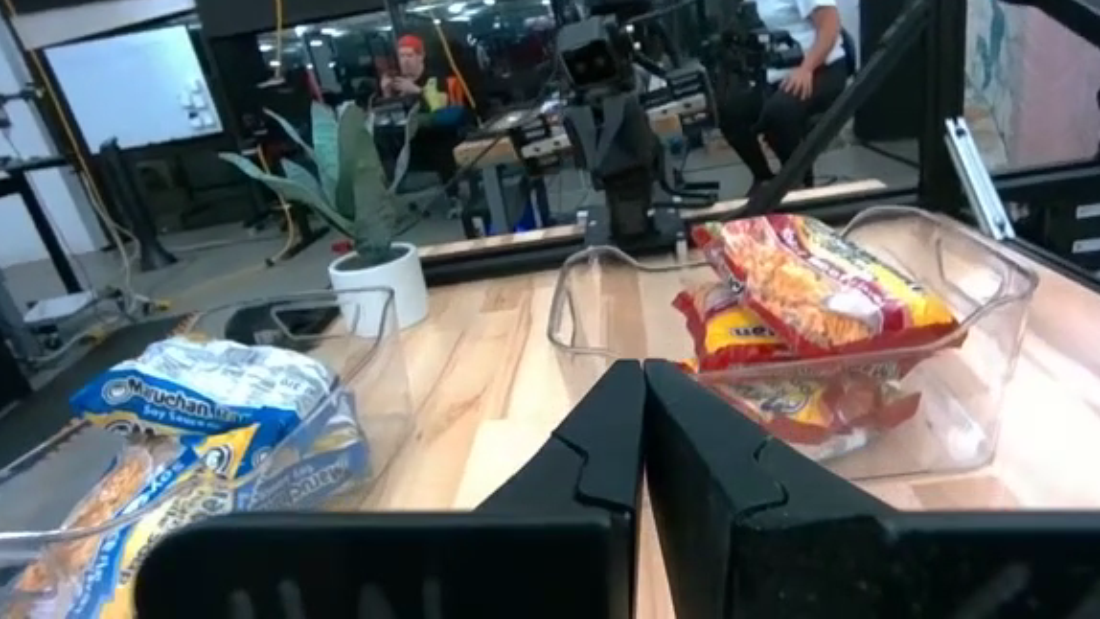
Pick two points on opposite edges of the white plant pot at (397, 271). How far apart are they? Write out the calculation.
Actual size ≈ 9.2 cm
Edges: (338, 300), (422, 281)
Size in the image = sqrt((422 - 338)^2 + (300 - 281)^2) = 86 px
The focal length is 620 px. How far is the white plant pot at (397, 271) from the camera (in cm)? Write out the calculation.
Distance = focal length * actual size / size in the image = 620 * 9.2 / 86 = 66.3 cm
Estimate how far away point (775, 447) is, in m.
0.072
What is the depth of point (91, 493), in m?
0.374
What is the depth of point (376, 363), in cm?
43.7
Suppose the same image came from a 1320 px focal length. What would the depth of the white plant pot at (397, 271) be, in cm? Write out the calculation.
Distance = focal length * actual size / size in the image = 1320 * 9.2 / 86 = 141.2 cm
